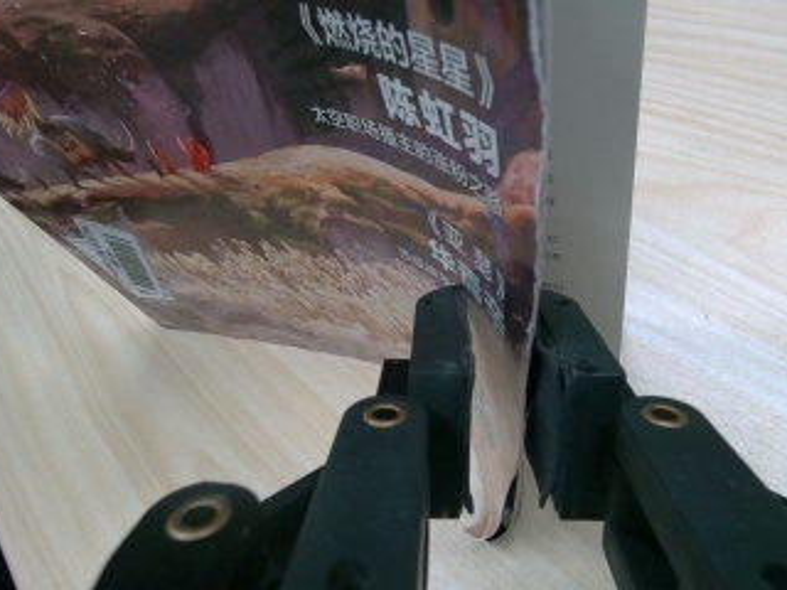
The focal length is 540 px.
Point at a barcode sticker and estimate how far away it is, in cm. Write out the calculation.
Location: (106, 244)
Opposite edges: (75, 219), (171, 295)
Span in the image = √((171 - 75)² + (295 - 219)²) = 122 px
Real span ≈ 4.0 cm
Distance from the camera = focal length · real span / span in the image = 540 · 4.0 / 122 = 17.7 cm
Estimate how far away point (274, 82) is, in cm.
8.6
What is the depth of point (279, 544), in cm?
6.4
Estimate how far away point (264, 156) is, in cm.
10.1
